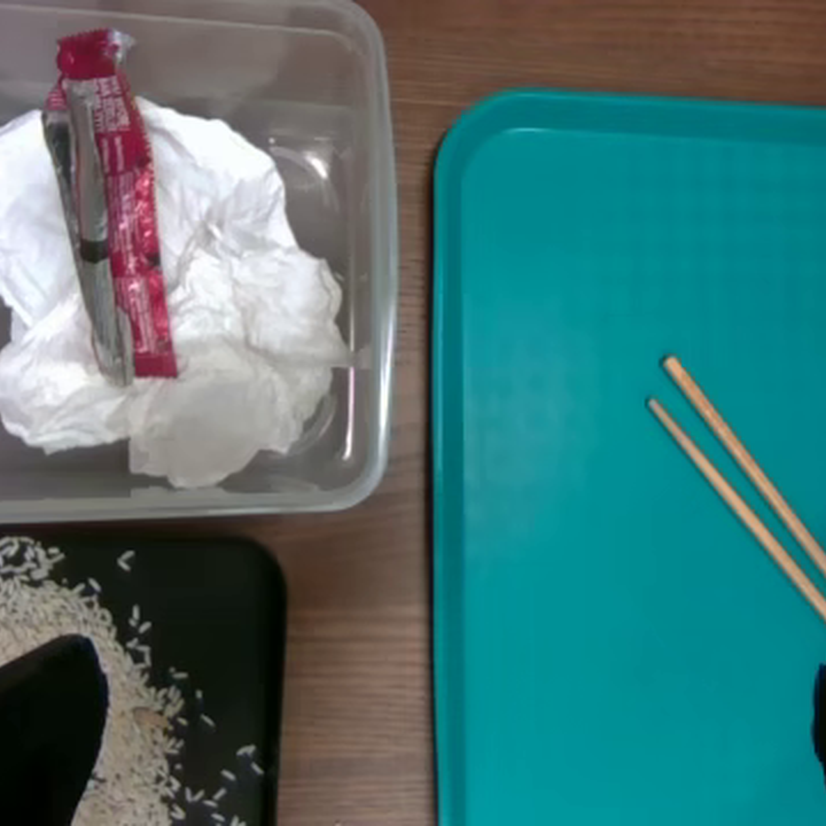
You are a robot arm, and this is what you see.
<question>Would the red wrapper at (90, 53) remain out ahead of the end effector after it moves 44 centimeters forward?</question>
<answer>No.</answer>
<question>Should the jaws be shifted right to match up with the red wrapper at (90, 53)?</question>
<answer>No.</answer>
